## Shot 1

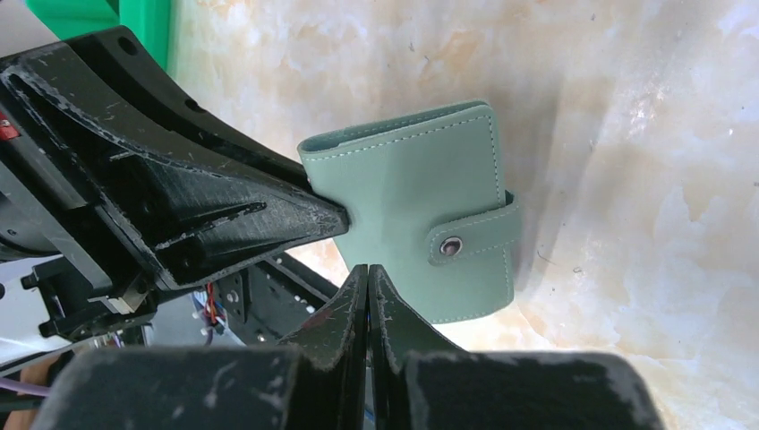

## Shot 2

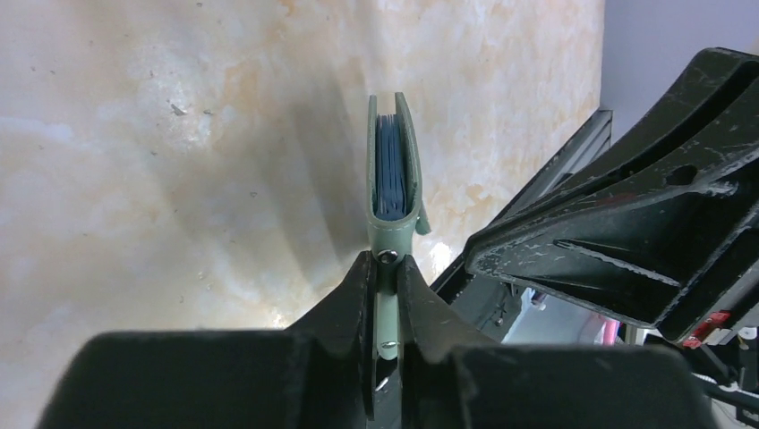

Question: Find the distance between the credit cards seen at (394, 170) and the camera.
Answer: 13.4 centimetres

